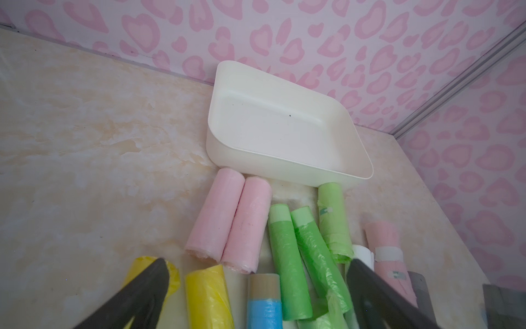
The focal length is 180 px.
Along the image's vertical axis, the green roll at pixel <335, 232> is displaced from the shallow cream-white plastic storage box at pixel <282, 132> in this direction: down.
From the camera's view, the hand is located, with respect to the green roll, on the left.
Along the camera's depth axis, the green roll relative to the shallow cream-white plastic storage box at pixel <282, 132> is closer.
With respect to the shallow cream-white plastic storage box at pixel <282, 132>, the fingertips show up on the left side of the frame.
